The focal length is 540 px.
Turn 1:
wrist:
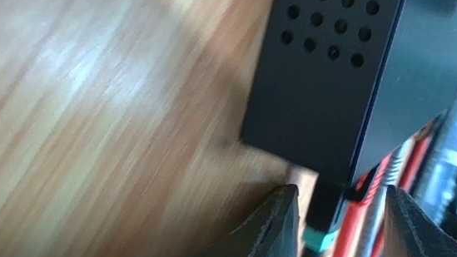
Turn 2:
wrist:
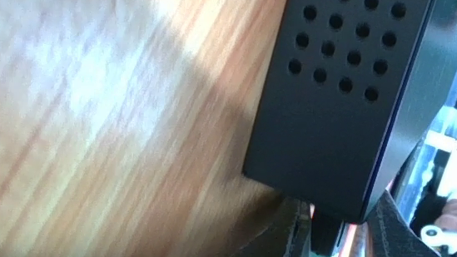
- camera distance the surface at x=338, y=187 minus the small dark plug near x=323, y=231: -27 mm
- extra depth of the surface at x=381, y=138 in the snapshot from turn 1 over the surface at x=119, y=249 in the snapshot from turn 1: 23 mm
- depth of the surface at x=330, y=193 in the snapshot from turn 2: 97 mm
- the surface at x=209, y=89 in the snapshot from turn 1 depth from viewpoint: 96 mm
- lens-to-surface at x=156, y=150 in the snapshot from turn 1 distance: 89 mm
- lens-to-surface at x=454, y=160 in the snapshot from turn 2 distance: 1077 mm
